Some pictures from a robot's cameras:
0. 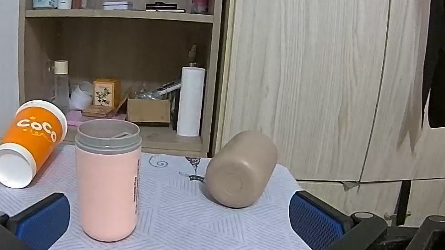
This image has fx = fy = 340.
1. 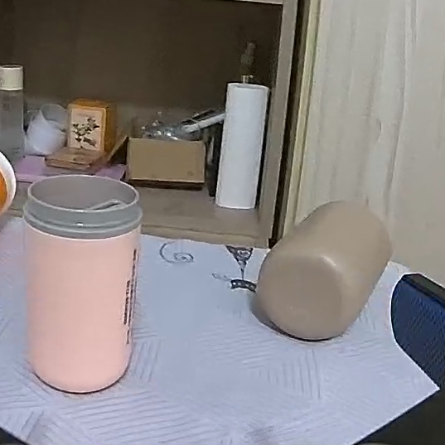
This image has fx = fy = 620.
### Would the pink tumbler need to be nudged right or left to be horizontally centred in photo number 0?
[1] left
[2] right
2

